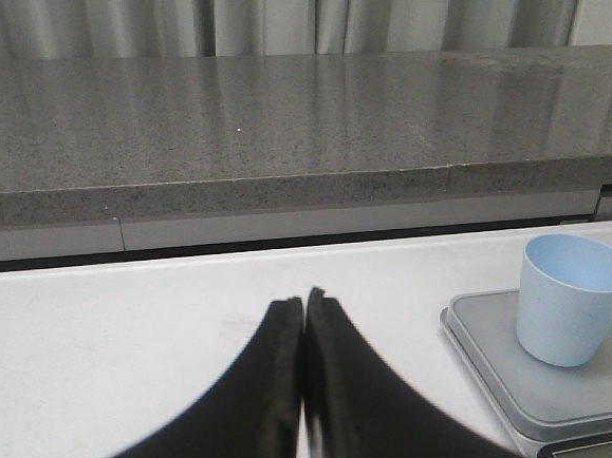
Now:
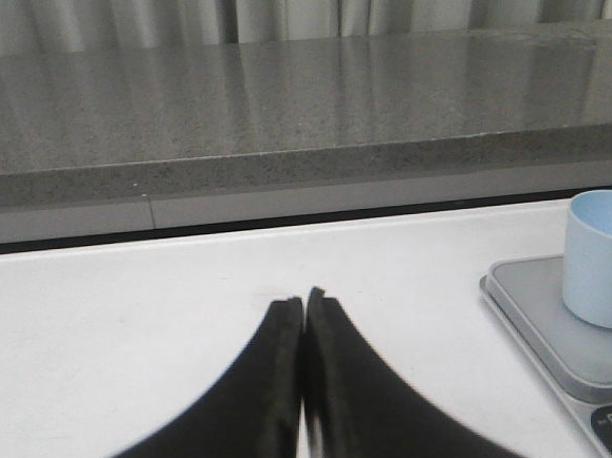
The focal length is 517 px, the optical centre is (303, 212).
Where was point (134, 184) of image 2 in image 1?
[105, 207]
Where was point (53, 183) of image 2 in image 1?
[22, 204]
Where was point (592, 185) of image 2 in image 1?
[551, 215]
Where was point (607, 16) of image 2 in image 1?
[573, 42]
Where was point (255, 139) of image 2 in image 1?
[228, 164]
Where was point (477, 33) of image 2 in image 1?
[449, 56]
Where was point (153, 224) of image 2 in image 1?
[123, 246]
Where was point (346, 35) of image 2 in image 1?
[322, 52]
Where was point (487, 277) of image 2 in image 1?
[448, 309]
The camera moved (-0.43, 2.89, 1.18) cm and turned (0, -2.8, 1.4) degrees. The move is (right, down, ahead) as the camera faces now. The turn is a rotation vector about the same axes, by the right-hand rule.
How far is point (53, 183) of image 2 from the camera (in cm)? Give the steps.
Same point in image 1: (22, 204)
Lens distortion: small
Corrected for the turn = (22, 204) rotated by (0, 2.8, -1.4) degrees = (54, 211)
Disparity in y = 211 - 183 = 28 px
Pixels from centre = 211 - 212 = -1 px
Depth = (focal length * move down - pixels from centre * move ahead) / disparity = (517 * 2.89 - (-1) * 1.18) / 28 = (1494.13 - (-1.18)) / 28 = 1495.31 / 28 = 53.4 cm
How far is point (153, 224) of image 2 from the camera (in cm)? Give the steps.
Same point in image 1: (123, 246)
Lens distortion: small
Corrected for the turn = (123, 246) rotated by (0, 2.8, -1.4) degrees = (152, 249)
Disparity in y = 249 - 224 = 25 px
Pixels from centre = 249 - 212 = 37 px
Depth = (focal length * move down - pixels from centre * move ahead) / disparity = (517 * 2.89 - 37 * 1.18) / 25 = (1494.13 - 43.66) / 25 = 1450.47 / 25 = 58.0 cm
